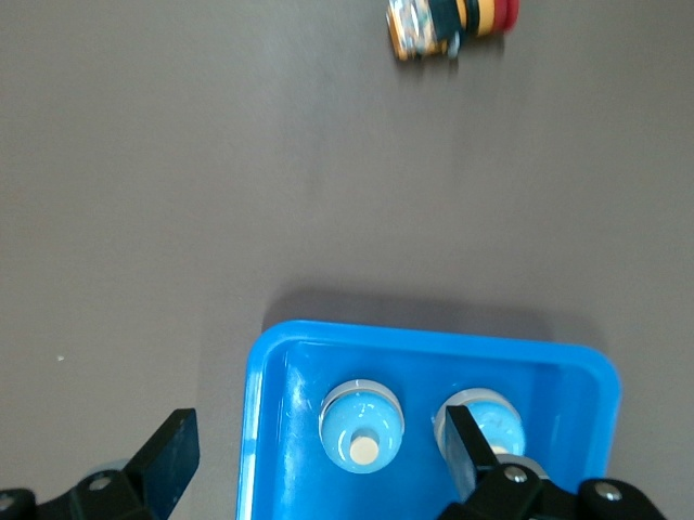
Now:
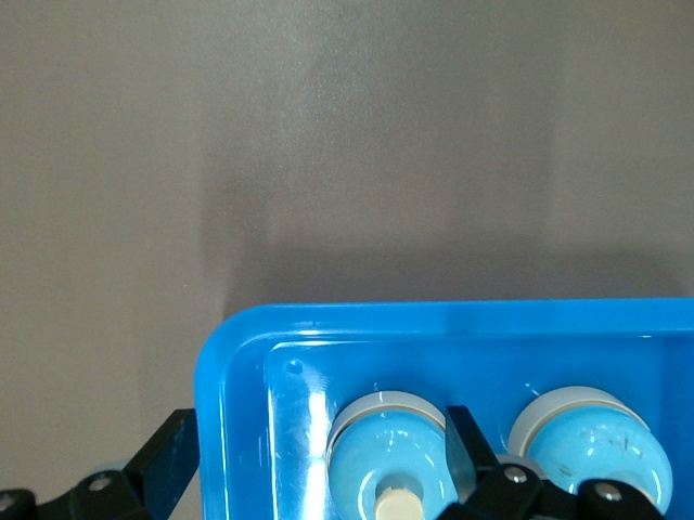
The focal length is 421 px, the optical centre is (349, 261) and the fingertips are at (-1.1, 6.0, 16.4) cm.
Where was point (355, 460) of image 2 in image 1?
[339, 420]
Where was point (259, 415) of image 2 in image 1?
[280, 388]
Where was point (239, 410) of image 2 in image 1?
[270, 384]
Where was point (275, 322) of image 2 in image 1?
[302, 331]
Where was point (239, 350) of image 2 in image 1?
[276, 346]
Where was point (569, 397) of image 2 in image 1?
[475, 394]
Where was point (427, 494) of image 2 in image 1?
[381, 443]
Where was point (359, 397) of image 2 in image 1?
[344, 381]
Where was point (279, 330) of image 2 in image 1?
[303, 336]
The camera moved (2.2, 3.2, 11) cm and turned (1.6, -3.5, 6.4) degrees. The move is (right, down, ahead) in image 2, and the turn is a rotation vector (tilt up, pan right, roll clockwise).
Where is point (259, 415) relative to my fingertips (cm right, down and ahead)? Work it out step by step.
In image 1: (280, 388)
Lens distortion: small
Corrected for the turn = (280, 388) rotated by (-1.6, 3.5, -6.4) degrees = (321, 405)
Parallax in x = 321 - 259 = 62 px
Pixels from centre = 321 - 349 = -28 px
Depth = (focal length * move right - pixels from centre * move ahead) / parallax = (421 * 2.2 - (-28) * 11) / 62 = (926.2 - (-308)) / 62 = 1234.2 / 62 = 19.9 cm
Right of the camera = (x - centre x) * depth / focal length = (259 - 349) * 19.9 / 421 = -4.3 cm
Down from the camera = (y - centre y) * depth / focal length = (415 - 261) * 19.9 / 421 = 7.3 cm
Offset = (right, down, depth) - fingertips = (-4.3, 7.3, 19.9) - (-1.1, 6.0, 16.4) = (-3.2, 1.3, 3.5) cm
Would closing now pinch that exact spot? no
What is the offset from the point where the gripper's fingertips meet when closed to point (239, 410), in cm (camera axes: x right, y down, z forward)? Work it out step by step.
In image 1: (270, 384)
Lens distortion: small
Corrected for the turn = (270, 384) rotated by (-1.6, 3.5, -6.4) degrees = (311, 402)
Parallax in x = 311 - 239 = 72 px
Pixels from centre = 311 - 349 = -38 px
Depth = (focal length * move right - pixels from centre * move ahead) / parallax = (421 * 2.2 - (-38) * 11) / 72 = (926.2 - (-418)) / 72 = 1344.2 / 72 = 18.7 cm
Right of the camera = (x - centre x) * depth / focal length = (239 - 349) * 18.7 / 421 = -4.9 cm
Down from the camera = (y - centre y) * depth / focal length = (410 - 261) * 18.7 / 421 = 6.6 cm
Offset = (right, down, depth) - fingertips = (-4.9, 6.6, 18.7) - (-1.1, 6.0, 16.4) = (-3.8, 0.6, 2.3) cm
Would closing now pinch that exact spot? no
